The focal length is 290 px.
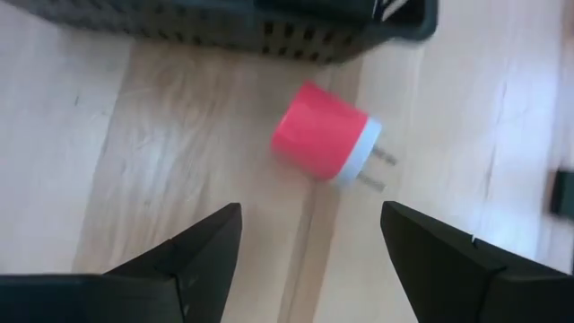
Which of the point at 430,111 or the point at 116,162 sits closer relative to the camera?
the point at 116,162

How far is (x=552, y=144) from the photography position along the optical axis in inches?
6.39

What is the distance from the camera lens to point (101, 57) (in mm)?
131

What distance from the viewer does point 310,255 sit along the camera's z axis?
0.139 meters

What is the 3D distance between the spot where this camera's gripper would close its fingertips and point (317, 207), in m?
0.032

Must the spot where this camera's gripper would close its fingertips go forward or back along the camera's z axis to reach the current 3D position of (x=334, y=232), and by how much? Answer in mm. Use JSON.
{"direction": "forward", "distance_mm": 31}

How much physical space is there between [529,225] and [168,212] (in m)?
0.188

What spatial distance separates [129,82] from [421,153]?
0.146m

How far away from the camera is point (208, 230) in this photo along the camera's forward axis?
3.12 inches

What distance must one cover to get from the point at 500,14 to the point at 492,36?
14mm

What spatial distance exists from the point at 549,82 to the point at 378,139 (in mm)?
111

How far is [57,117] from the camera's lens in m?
0.127

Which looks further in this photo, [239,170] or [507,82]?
[507,82]

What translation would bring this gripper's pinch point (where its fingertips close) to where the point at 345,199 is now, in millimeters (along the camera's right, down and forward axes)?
(18, -2, 33)

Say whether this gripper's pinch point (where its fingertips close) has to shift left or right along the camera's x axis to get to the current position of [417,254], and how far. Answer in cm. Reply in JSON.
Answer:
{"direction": "right", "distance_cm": 2.7}

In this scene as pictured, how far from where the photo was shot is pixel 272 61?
0.142 m

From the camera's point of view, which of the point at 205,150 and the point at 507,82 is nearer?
the point at 205,150

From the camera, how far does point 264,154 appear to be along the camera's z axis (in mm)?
139

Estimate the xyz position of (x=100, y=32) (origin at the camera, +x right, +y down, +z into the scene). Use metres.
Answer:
(-0.086, -0.060, 0.131)

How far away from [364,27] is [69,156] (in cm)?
13.2

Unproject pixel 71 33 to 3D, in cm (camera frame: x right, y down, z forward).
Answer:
(-9.9, -5.9, 13.0)

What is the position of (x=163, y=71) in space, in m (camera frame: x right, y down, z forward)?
(-0.058, -0.043, 0.135)

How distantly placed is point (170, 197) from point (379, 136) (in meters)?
0.105

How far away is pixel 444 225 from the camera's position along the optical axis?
83mm

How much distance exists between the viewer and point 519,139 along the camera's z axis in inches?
6.27
